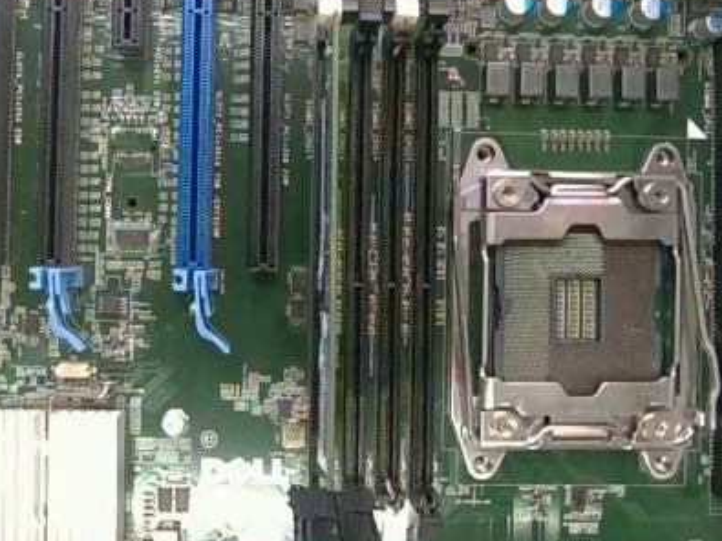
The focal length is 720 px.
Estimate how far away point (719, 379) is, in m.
0.215
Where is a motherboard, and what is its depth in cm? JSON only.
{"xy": [382, 154], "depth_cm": 22.0}
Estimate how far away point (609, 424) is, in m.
0.217
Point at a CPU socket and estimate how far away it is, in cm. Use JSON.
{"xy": [578, 304], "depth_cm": 21.9}
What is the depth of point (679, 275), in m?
0.217
